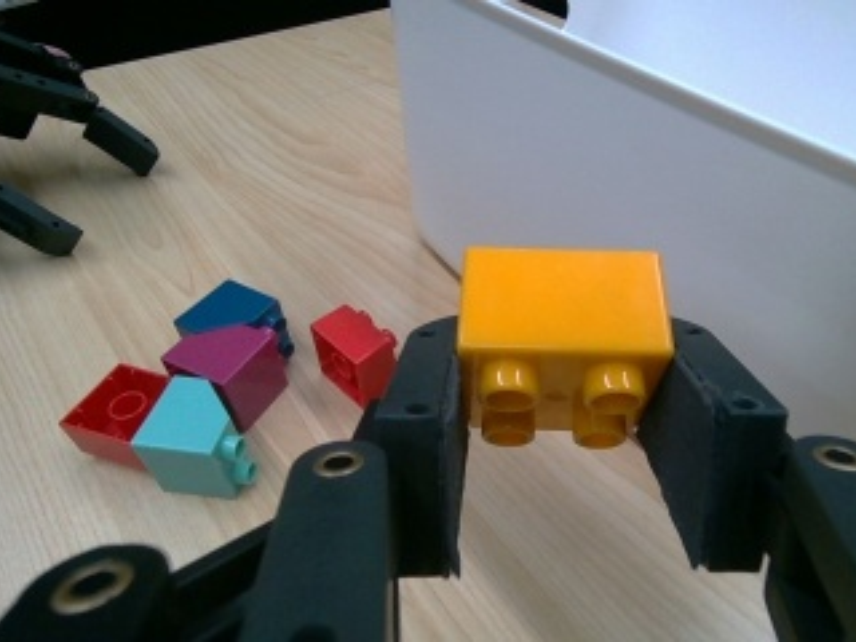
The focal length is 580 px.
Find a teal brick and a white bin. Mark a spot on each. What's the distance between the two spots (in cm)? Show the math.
Teal brick: pixel (188, 442), depth ~ 19.8 cm
White bin: pixel (814, 143), depth ~ 12.6 cm
Offset in the image plane ~ 19.3 cm
Depth offset = 19.8 - 12.6 = 7.2 cm
Distance = sqrt(offset in the image plane**2 + depth offset**2) = sqrt(19.3**2 + 7.2**2) = 20.6 cm
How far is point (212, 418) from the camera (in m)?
0.204
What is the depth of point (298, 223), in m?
0.340
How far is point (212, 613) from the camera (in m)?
0.060
